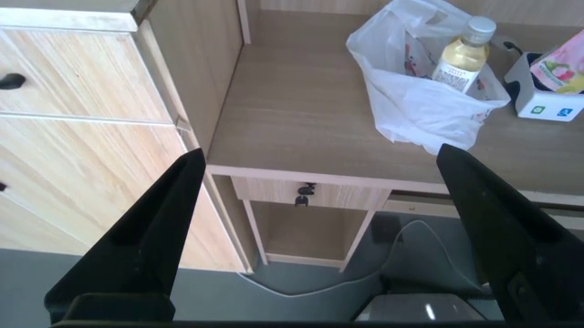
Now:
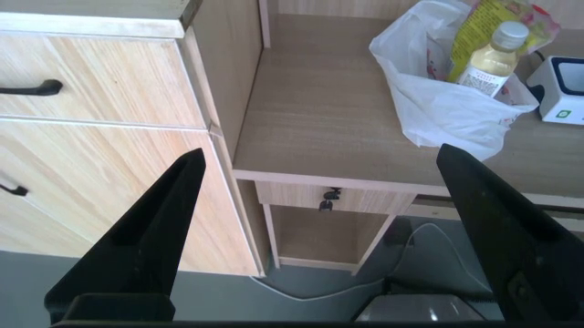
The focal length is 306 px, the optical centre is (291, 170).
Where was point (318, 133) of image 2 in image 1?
[293, 128]
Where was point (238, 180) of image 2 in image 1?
[214, 176]
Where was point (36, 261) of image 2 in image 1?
[26, 258]
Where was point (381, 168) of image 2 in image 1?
[354, 163]
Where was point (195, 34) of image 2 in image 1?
[152, 28]
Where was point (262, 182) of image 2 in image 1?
[238, 178]
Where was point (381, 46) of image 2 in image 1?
[359, 43]
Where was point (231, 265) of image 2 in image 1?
[217, 261]
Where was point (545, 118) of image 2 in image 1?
[520, 114]
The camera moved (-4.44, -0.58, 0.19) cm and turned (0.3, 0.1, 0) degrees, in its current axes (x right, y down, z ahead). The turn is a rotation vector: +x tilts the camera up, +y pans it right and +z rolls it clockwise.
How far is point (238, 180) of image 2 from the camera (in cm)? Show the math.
In image 1: (214, 176)
Lens distortion: small
Without the rotation = (214, 176) rotated by (-0.3, -0.1, 0) degrees = (213, 178)
Shift in x = 213 - 238 = -25 px
Pixels from centre = 213 - 291 = -78 px
Depth = (focal length · move right - pixels from centre · move ahead) / shift = (306 · (-4.44) - (-78) · 0.19) / (-25) = (-1358.64 - (-14.82)) / (-25) = -1343.82 / (-25) = 53.8 cm
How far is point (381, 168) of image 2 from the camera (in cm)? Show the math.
In image 1: (354, 163)
Lens distortion: small
Without the rotation = (354, 163) rotated by (-0.3, -0.1, 0) degrees = (353, 165)
Shift in x = 353 - 381 = -28 px
Pixels from centre = 353 - 291 = 62 px
Depth = (focal length · move right - pixels from centre · move ahead) / shift = (306 · (-4.44) - 62 · 0.19) / (-28) = (-1358.64 - 11.78) / (-28) = -1370.42 / (-28) = 48.9 cm
